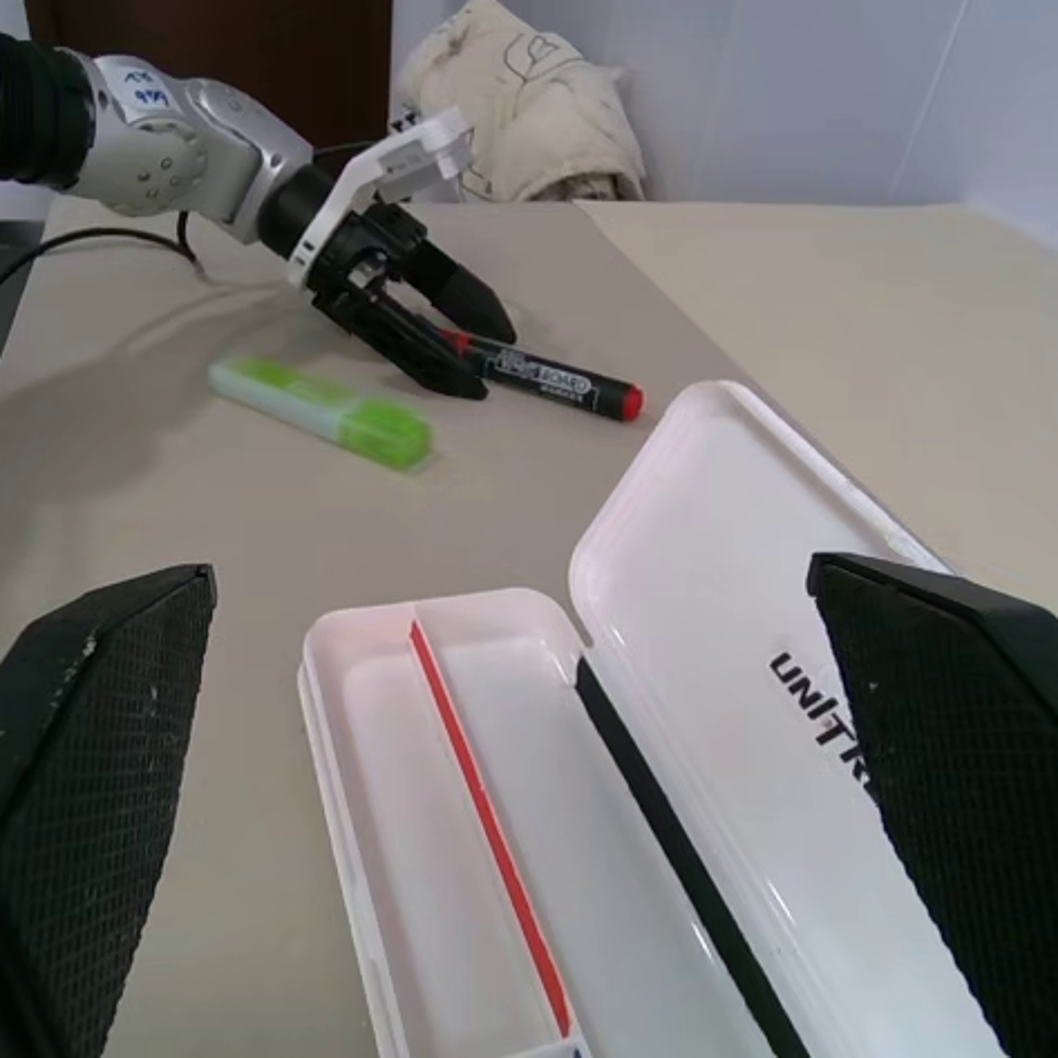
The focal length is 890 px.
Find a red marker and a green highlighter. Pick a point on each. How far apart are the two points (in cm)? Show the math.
Red marker: at (580, 388), depth: about 41.1 cm
Green highlighter: at (376, 430), depth: about 37.6 cm
Gap in the image plane: about 9.4 cm
Depth gap = 41.1 - 37.6 = 3.5 cm
Distance = sqrt(gap in the image plane^2 + depth gap^2) = sqrt(9.4^2 + 3.5^2) = 10.0 cm
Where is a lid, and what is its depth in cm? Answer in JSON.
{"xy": [714, 665], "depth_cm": 22.1}
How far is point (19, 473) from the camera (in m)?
0.344
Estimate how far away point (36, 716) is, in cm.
6.5
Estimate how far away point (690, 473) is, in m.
0.240
